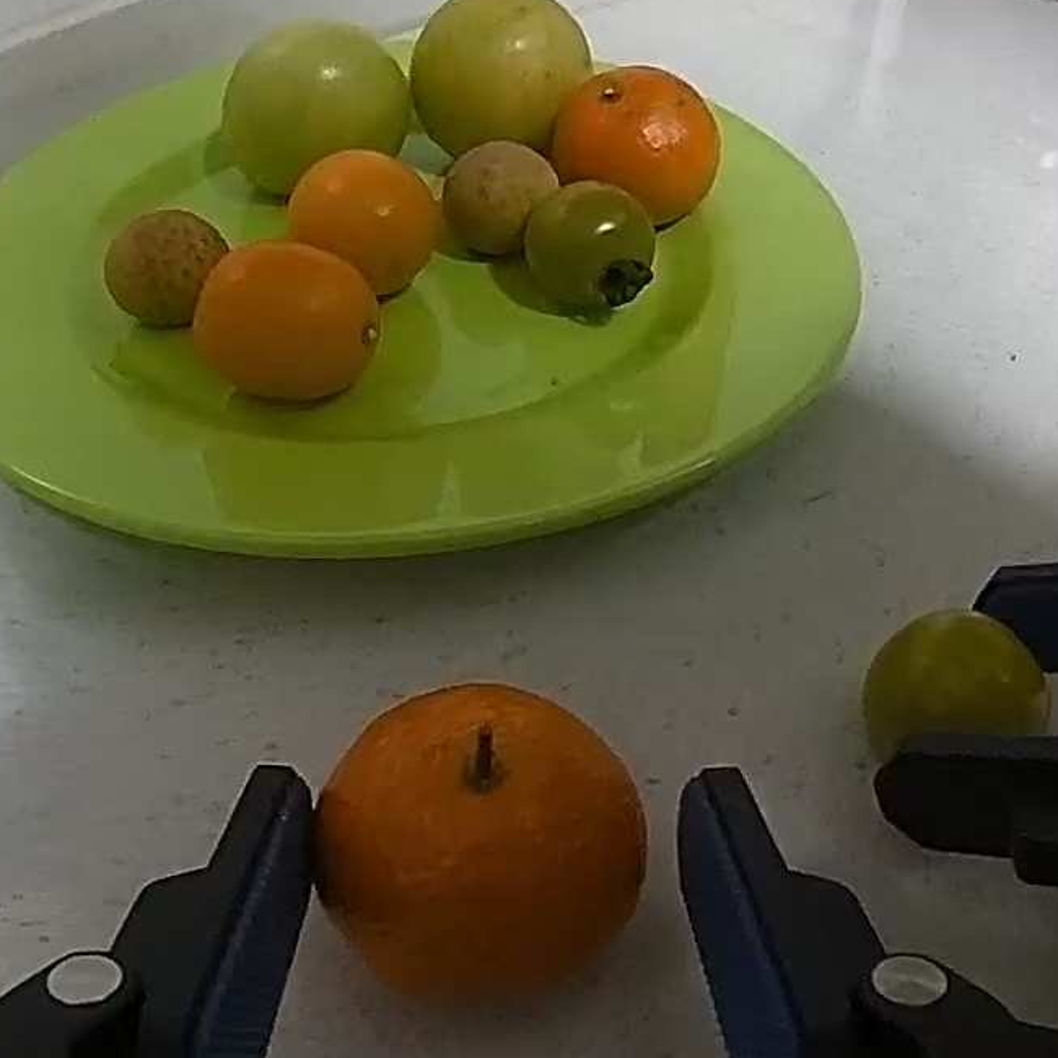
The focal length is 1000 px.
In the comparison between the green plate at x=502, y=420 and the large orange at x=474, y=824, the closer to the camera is the large orange.
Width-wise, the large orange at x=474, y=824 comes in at 3.8cm.
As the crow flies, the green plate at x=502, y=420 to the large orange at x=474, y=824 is 10.1cm.
